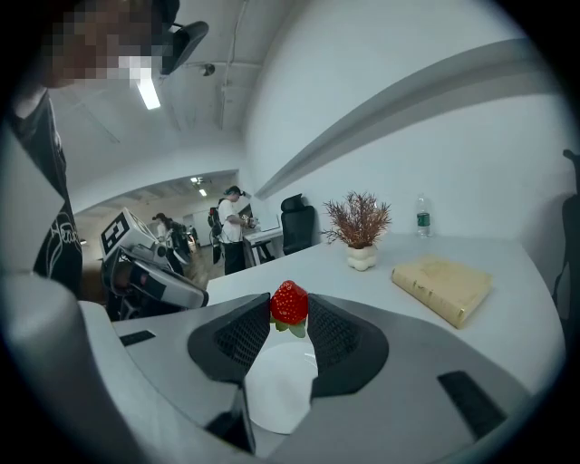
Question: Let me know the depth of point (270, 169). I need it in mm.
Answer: 1683

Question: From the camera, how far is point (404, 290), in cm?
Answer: 26.8

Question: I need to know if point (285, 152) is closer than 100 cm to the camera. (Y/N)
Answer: N.

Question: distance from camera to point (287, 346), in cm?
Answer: 20.4

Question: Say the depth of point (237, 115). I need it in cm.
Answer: 211.9

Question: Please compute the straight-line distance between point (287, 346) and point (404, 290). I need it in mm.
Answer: 305

